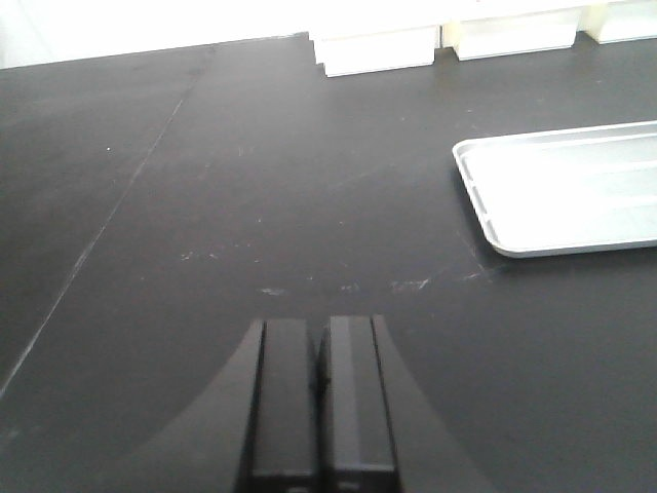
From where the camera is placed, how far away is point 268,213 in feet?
1.29

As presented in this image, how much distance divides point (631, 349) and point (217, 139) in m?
0.40

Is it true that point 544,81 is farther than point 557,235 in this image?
Yes

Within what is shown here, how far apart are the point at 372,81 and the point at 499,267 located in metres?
0.34

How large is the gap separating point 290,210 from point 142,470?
333 millimetres

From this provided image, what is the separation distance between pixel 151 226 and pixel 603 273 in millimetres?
318

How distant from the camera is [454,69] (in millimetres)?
578

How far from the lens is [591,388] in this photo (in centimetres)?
24.2

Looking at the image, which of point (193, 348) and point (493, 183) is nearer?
point (193, 348)

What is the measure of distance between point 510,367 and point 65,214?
375mm

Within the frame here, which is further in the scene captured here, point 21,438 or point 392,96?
point 392,96

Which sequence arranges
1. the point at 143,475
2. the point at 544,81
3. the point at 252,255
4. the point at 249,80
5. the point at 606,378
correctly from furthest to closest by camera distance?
the point at 249,80, the point at 544,81, the point at 252,255, the point at 606,378, the point at 143,475

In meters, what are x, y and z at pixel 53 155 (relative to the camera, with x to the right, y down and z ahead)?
(-0.285, -0.077, 0.542)

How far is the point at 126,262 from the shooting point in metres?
0.37

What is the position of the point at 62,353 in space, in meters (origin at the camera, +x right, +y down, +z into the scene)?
(-0.155, 0.076, 0.305)

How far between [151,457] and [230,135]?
1.560 feet

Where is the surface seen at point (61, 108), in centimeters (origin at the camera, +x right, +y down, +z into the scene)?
(-33.8, -15.5, 66.0)

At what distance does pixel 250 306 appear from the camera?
315 millimetres

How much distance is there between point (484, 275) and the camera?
0.31 m

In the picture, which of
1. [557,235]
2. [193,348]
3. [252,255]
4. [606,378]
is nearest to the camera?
[606,378]

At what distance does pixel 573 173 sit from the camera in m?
0.38

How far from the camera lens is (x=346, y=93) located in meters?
0.56

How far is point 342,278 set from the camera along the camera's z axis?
1.061 ft
